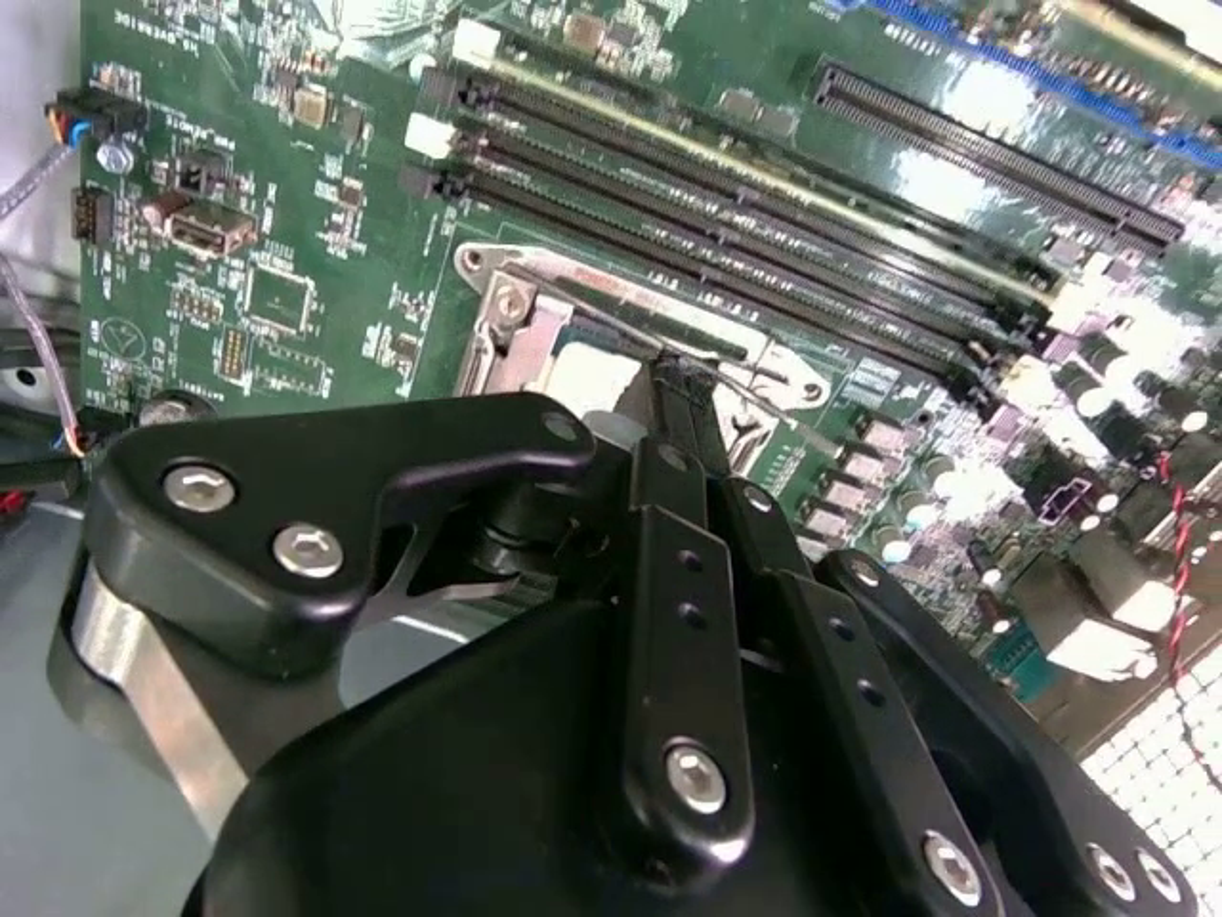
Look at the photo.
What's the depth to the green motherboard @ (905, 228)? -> 176 millimetres
